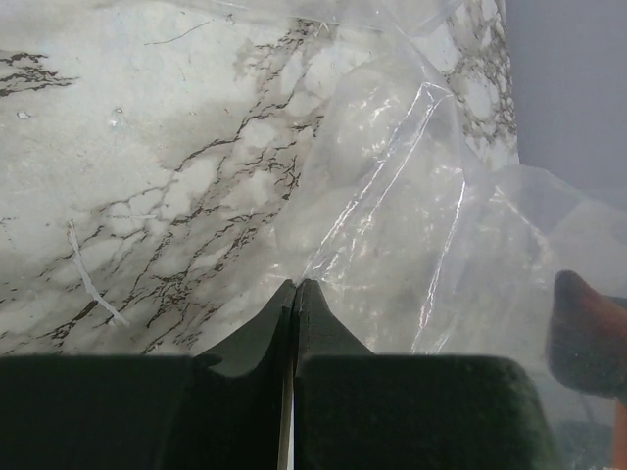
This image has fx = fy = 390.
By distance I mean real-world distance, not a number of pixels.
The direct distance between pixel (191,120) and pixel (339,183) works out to 105 mm.
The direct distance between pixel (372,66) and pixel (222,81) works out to 132 mm.
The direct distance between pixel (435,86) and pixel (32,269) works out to 326 mm.
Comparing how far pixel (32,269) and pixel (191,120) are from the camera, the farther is pixel (191,120).
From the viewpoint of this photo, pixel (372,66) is 265 mm away.
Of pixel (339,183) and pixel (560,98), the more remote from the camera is pixel (560,98).
